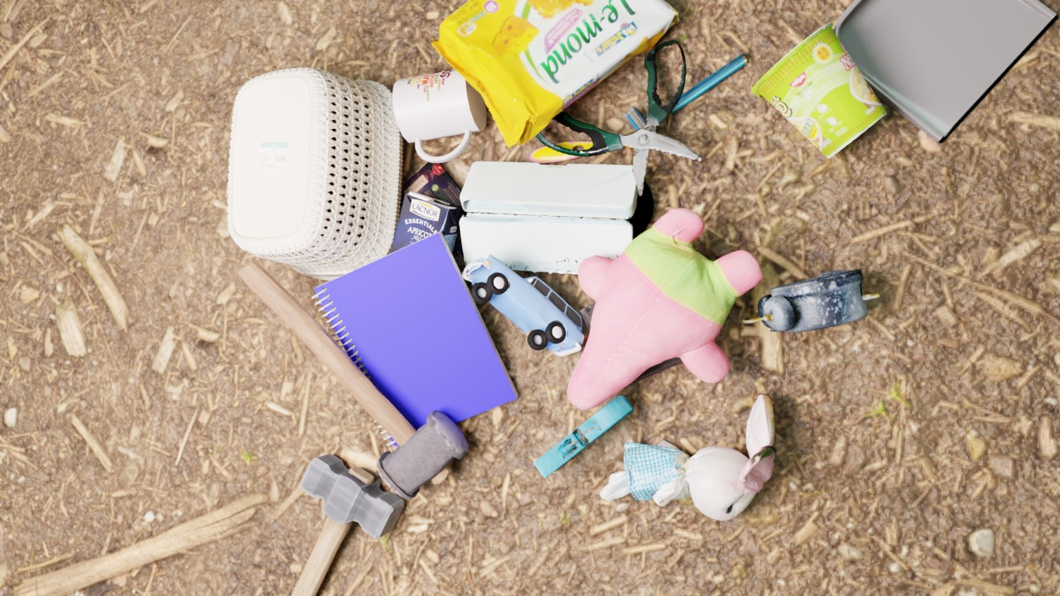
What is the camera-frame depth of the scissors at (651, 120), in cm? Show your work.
Opposite edges: (531, 157), (683, 51)
True span across the line of sight: about 20.5 cm
Apparent span = sqrt((683 - 531)^2 + (157 - 51)^2) = 185 px
Focal length: about 760 px
Depth = focal length * true span / apparent span = 760 * 20.5 / 185 = 84.2 cm
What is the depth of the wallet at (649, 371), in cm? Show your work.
Opposite edges: (581, 309), (672, 367)
True span across the line of sight: about 11.9 cm
Apparent span = sqrt((672 - 581)^2 + (367 - 309)^2) = 108 px
Depth = focal length * true span / apparent span = 760 * 11.9 / 108 = 83.7 cm
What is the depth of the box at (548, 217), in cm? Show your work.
Opposite edges: (459, 221), (632, 225)
True span across the line of sight: about 19.5 cm
Apparent span = sqrt((632 - 459)^2 + (225 - 221)^2) = 173 px
Depth = focal length * true span / apparent span = 760 * 19.5 / 173 = 85.7 cm
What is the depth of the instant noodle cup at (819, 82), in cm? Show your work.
Opposite edges: (788, 52), (858, 137)
True span across the line of sight: about 11.3 cm
Apparent span = sqrt((858 - 788)^2 + (137 - 52)^2) = 110 px
Depth = focal length * true span / apparent span = 760 * 11.3 / 110 = 78.1 cm
